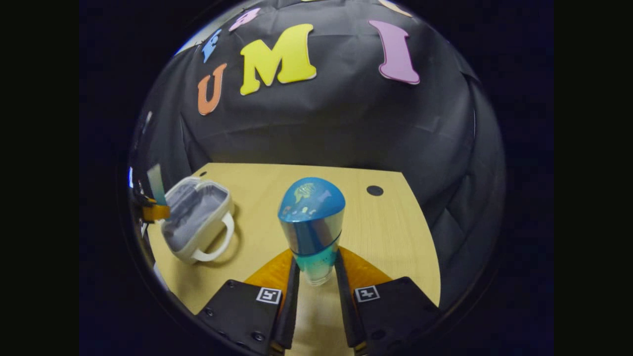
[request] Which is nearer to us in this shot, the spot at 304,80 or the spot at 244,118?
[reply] the spot at 304,80
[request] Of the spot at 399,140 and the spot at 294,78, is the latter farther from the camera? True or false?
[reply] false
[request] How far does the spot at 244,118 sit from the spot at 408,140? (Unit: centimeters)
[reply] approx. 69.1 centimeters
